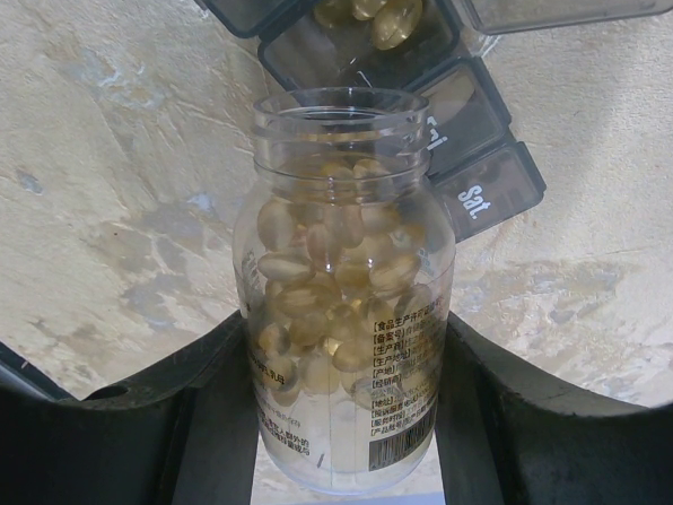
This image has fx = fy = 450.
| more distant of point (237, 172) / point (173, 393) | point (237, 172) |
| point (584, 186)/point (286, 258) farther from lens | point (584, 186) |
| closer to camera (point (499, 46) vs point (194, 390)) | point (194, 390) |
| point (573, 124) depth value | 5.4 inches |
| estimated 3D distance, point (286, 258) to point (237, 172) | 2.6 inches |
